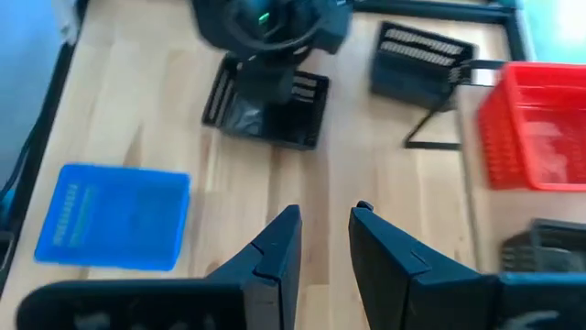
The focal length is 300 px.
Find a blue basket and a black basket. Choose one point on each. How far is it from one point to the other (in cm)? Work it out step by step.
Blue basket: at (113, 227), depth ≈ 37.0 cm
Black basket: at (419, 68), depth ≈ 49.2 cm
Difference in the image plane ≈ 49.7 cm
Depth difference = 49.2 − 37.0 = 12.2 cm
Total distance = √(difference in the image plane² + depth difference²) = √(49.7² + 12.2²) = 51.2 cm
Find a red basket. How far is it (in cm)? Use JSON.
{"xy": [532, 113], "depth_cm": 30.8}
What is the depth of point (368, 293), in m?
0.085
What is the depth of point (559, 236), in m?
0.242
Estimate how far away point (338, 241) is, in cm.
40.8
